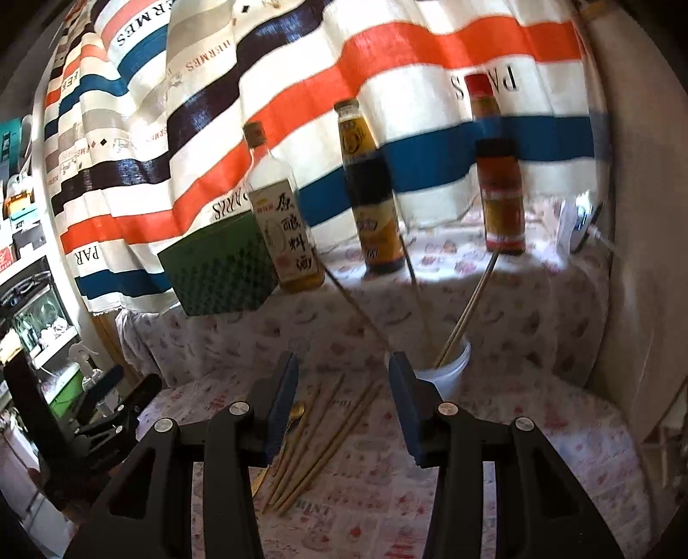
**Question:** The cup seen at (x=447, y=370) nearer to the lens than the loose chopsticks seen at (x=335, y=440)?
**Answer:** yep

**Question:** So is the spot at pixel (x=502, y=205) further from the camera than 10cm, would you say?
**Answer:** yep

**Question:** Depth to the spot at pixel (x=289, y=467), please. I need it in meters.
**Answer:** Roughly 0.272m from the viewpoint.

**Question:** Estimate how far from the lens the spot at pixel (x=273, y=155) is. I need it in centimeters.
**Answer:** 33.2cm or so.

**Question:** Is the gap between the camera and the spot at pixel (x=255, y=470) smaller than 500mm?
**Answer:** yep

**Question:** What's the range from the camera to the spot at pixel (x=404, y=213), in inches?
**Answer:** It's 11.9in away.

